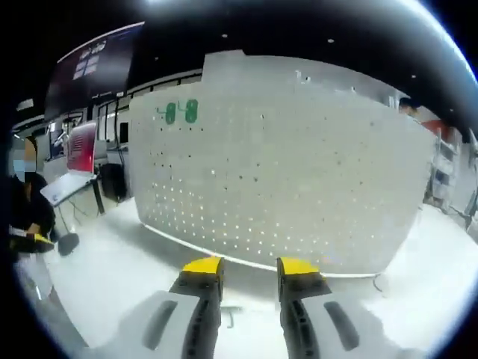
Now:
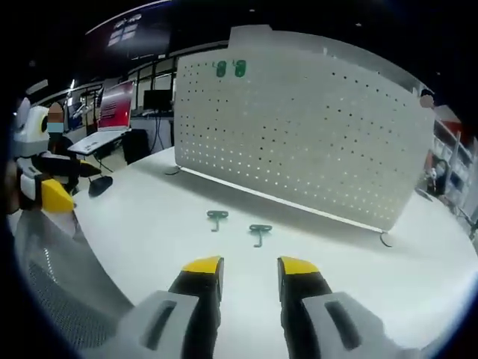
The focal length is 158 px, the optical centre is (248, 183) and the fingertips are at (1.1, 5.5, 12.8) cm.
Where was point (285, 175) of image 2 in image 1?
[258, 230]
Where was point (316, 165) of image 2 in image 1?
[295, 215]
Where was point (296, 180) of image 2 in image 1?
[272, 235]
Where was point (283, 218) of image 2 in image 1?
[260, 285]
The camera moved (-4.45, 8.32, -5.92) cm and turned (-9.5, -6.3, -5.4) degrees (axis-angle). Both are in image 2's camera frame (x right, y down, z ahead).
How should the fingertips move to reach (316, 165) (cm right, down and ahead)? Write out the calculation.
In image 1: (295, 215)
Lens distortion: too large to triangulate
Depth ≈ 33.3 cm
Right of the camera ≈ 15.3 cm
Down from the camera ≈ -4.1 cm
Offset = (right, down, depth) - fingertips = (15.3, -4.1, 33.3) - (1.1, 5.5, 12.8) = (14.2, -9.6, 20.5) cm
Would closing now pinch that exact spot? no
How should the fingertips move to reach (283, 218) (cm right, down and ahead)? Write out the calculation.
In image 1: (260, 285)
Lens distortion: too large to triangulate
Depth ≈ 35.6 cm
Right of the camera ≈ 8.1 cm
Down from the camera ≈ 8.0 cm
Offset = (right, down, depth) - fingertips = (8.1, 8.0, 35.6) - (1.1, 5.5, 12.8) = (7.0, 2.5, 22.8) cm
Would closing now pinch that exact spot? no
